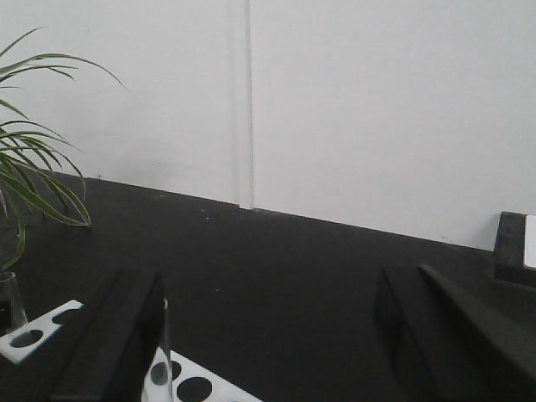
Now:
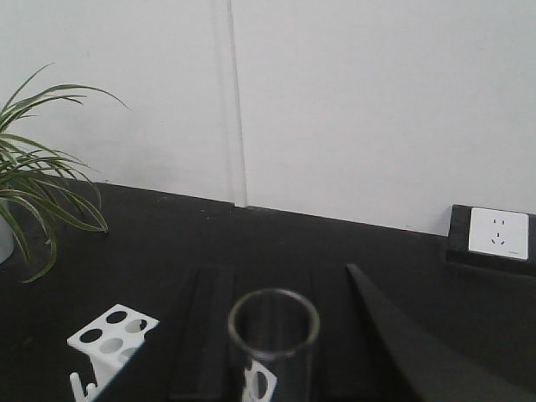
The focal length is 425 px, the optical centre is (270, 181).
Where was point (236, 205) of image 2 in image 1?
[241, 206]
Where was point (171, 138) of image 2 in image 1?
[173, 128]
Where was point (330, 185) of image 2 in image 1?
[351, 186]
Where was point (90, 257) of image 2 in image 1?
[65, 253]
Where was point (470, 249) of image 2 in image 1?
[526, 264]
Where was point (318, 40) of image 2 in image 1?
[346, 11]
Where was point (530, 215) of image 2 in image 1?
out of view
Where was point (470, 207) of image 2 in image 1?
[523, 215]
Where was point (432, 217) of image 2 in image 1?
[473, 227]
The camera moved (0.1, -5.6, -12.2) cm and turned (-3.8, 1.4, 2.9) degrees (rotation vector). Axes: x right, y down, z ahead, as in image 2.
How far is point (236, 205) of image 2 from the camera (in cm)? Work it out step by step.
Match in image 1: (241, 206)
Lens distortion: small
With the camera's turn undone = (241, 206) rotated by (3.8, -1.4, -2.9) degrees = (231, 180)
Shift in y = 180 - 205 = -25 px
Pixels from centre = 180 - 181 = -1 px
Depth = (focal length * move down - pixels from centre * move ahead) / shift = (425 * (-5.6) - (-1) * (-12.2)) / (-25) = (-2380 - 12.2) / (-25) = -2392.2 / (-25) = 95.7 cm
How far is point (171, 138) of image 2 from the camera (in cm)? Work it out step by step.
Match in image 1: (173, 128)
Lens distortion: small
With the camera's turn undone = (173, 128) rotated by (3.8, -1.4, -2.9) degrees = (158, 104)
Shift in y = 104 - 138 = -34 px
Pixels from centre = 104 - 181 = -77 px
Depth = (focal length * move down - pixels from centre * move ahead) / shift = (425 * (-5.6) - (-77) * (-12.2)) / (-34) = (-2380 - 939.4) / (-34) = -3319.4 / (-34) = 97.6 cm
